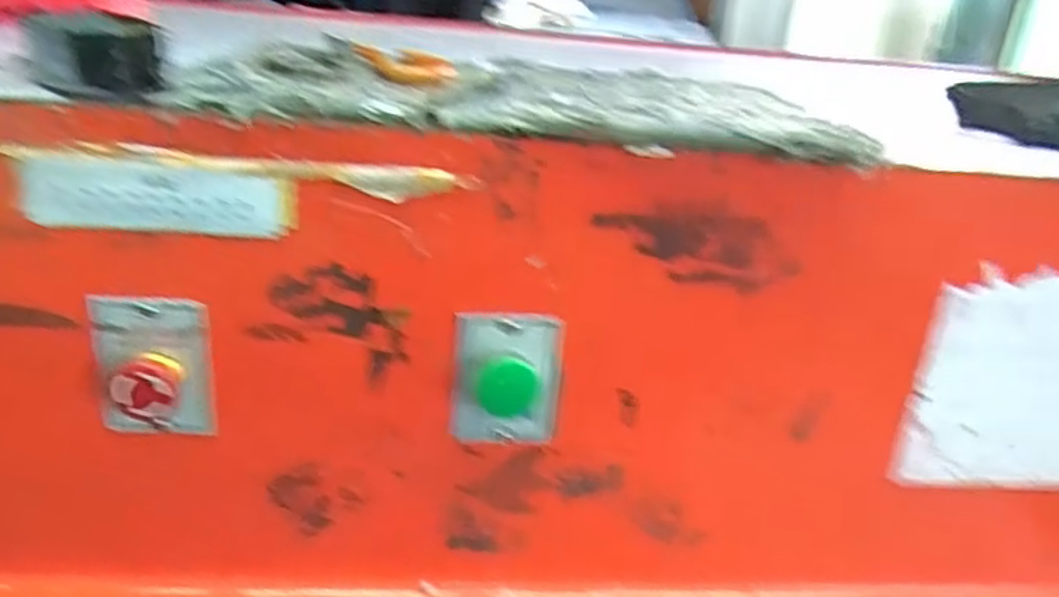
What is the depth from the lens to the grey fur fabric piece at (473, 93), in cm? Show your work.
Edge pixels: (165, 88), (881, 143)
Real size parallel to the image plane ≈ 46.3 cm
Size in the image = √((881 - 165)² + (143 - 88)²) = 718 px
Focal length ≈ 840 px
Distance = focal length × real size / size in the image = 840 × 46.3 / 718 = 54.2 cm
